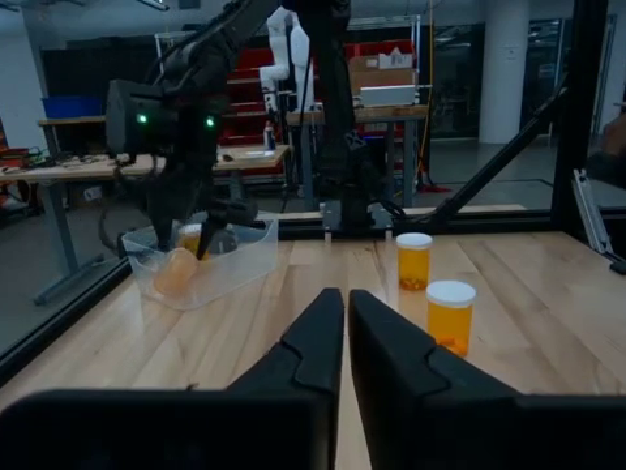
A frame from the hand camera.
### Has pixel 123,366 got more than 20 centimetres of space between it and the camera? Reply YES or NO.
YES.

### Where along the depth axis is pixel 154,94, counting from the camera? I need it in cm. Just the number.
46.7

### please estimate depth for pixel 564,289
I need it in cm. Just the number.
53.3

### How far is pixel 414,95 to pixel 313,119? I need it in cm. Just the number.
64.0

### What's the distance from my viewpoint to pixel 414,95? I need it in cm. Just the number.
246.0

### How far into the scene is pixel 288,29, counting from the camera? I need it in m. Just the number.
2.294

